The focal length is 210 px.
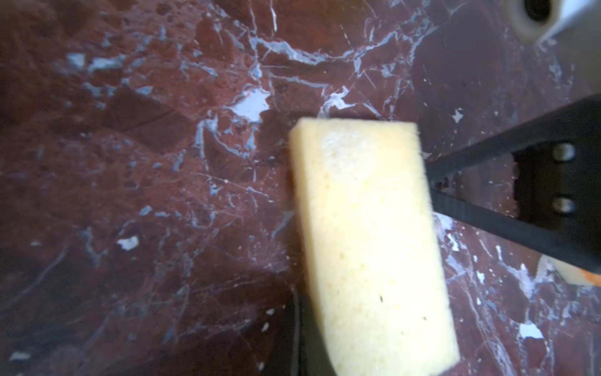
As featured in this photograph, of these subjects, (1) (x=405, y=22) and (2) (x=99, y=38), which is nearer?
(2) (x=99, y=38)

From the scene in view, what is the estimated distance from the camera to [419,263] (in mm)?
102

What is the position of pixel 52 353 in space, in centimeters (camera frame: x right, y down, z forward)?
(-8.4, 5.3, 7.2)

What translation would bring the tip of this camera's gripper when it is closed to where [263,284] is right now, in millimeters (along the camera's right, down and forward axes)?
(-16, -9, 4)

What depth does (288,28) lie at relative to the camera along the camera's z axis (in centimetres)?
12.3

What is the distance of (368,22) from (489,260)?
0.590 ft

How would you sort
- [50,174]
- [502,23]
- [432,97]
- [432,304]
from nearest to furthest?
[50,174], [432,304], [432,97], [502,23]

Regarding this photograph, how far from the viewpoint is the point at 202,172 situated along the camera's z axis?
0.315ft

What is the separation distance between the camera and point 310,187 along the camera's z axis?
0.093m

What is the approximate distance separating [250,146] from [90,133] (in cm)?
6.3

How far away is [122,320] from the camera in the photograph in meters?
0.079

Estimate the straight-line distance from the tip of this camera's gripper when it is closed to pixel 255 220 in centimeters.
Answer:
4.2

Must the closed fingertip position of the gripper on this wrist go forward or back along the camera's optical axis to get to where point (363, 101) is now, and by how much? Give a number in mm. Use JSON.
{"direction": "forward", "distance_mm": 40}

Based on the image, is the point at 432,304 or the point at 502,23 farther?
the point at 502,23

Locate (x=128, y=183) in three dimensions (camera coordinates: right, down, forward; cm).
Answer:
(-7.0, -0.2, 8.6)

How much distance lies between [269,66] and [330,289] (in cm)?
10.9

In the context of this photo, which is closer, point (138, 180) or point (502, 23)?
point (138, 180)

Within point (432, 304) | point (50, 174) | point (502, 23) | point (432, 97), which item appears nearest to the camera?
point (50, 174)

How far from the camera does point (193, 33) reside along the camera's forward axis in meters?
0.104

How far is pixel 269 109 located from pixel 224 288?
3.31 inches

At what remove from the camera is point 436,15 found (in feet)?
0.570

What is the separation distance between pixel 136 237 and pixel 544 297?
0.916ft

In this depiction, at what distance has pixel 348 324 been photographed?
0.086m

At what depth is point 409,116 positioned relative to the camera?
14.6 centimetres

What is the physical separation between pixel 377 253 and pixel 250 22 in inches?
5.10

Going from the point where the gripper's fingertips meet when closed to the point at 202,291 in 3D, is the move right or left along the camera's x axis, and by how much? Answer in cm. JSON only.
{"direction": "left", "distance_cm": 4.0}

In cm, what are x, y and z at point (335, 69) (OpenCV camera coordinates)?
(2.2, -6.8, 13.0)
